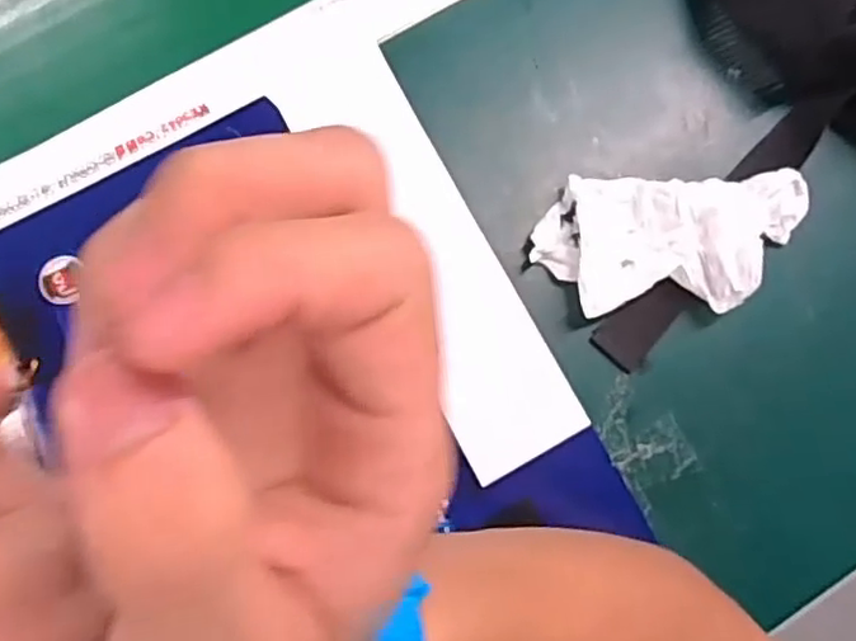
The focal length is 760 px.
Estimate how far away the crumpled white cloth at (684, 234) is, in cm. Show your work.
Edges: (529, 234), (799, 226)
Actual span ≈ 13.5 cm
Span in pixels = √((799 − 529)² + (234 − 226)²) = 270 px
Depth = focal length × actual span / span in pixels = 760 × 13.5 / 270 = 38.0 cm
